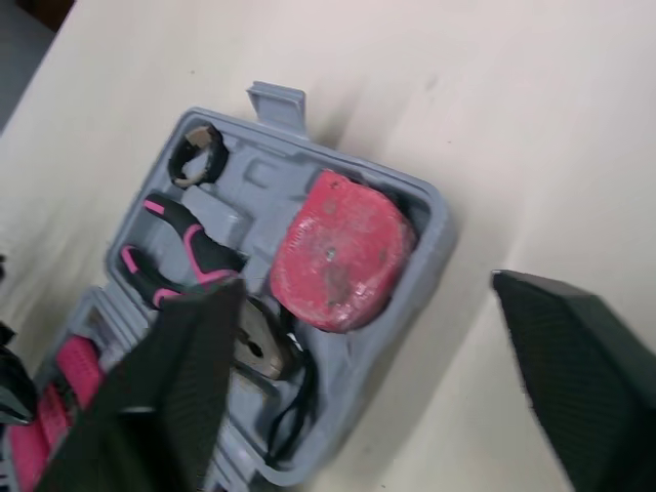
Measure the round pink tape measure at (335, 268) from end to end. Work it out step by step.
Physical span: about 5.5 cm
Edges: (308, 323), (375, 190)
Span in the image = sqrt((375 - 308)^2 + (323 - 190)^2) = 149 px
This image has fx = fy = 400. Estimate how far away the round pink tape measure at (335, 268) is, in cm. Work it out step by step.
Distance = focal length * physical span / span in the image = 400 * 5.5 / 149 = 14.8 cm
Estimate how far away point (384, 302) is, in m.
0.141
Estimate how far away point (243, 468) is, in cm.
15.4
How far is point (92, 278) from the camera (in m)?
0.308
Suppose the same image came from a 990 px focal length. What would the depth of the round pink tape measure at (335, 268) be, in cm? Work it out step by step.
Distance = focal length * physical span / span in the image = 990 * 5.5 / 149 = 36.5 cm
